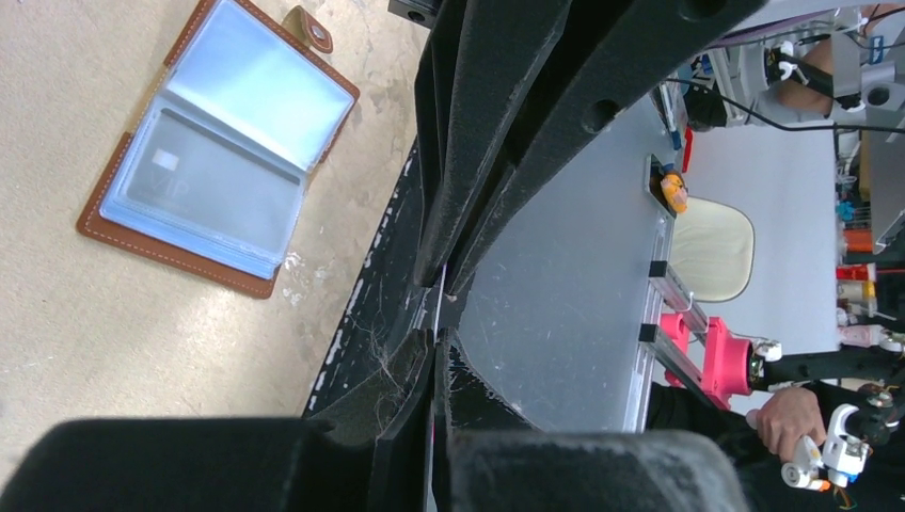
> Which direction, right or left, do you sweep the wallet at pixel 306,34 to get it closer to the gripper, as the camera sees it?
right
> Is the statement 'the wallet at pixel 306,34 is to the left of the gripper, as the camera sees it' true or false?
true
